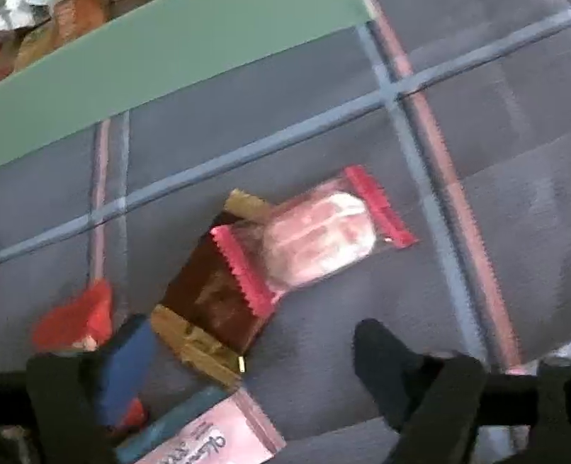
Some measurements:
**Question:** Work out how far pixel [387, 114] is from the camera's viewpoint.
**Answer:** 21.8 centimeters.

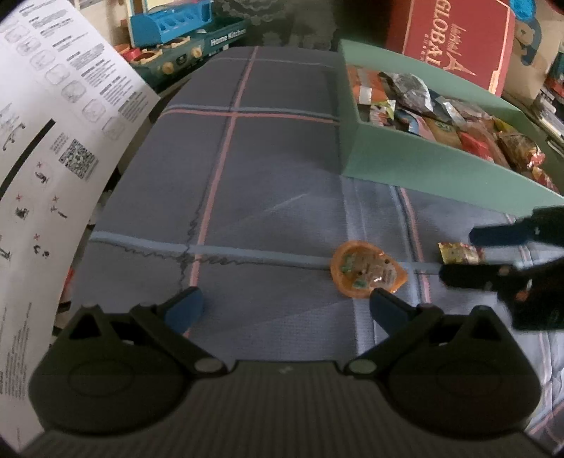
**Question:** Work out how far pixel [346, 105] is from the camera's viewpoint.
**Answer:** 22.9 centimeters.

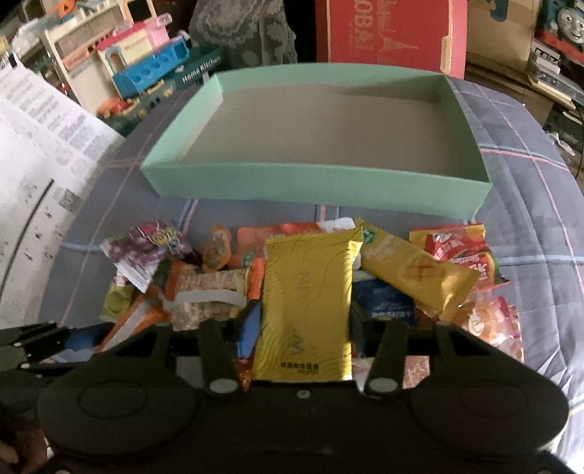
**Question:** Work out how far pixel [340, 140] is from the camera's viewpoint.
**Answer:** 32.9 centimeters.

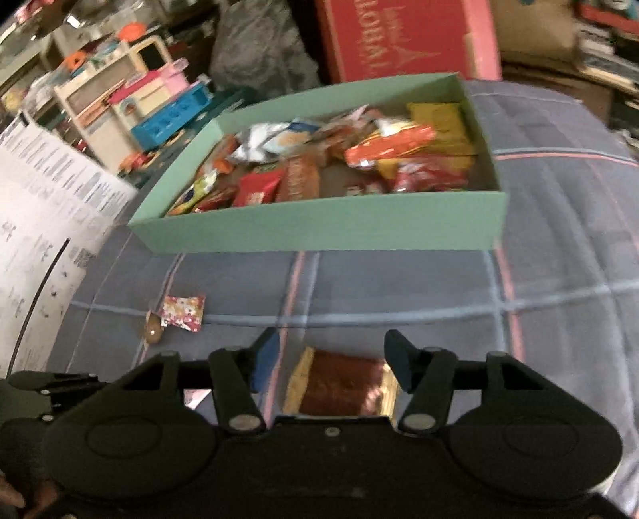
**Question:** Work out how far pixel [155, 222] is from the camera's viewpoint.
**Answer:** 27.5 centimeters.

